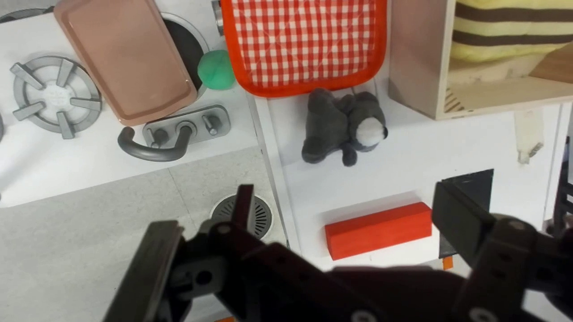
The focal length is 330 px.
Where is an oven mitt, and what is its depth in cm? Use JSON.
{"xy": [304, 42], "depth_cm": 21.8}
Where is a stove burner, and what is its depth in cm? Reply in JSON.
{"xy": [56, 95], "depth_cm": 55.2}
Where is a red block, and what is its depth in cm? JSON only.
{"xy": [380, 230], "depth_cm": 27.6}
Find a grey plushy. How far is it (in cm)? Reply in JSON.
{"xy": [324, 123], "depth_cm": 21.9}
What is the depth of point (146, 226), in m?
1.206
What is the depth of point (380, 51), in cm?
22.6
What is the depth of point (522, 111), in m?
0.269
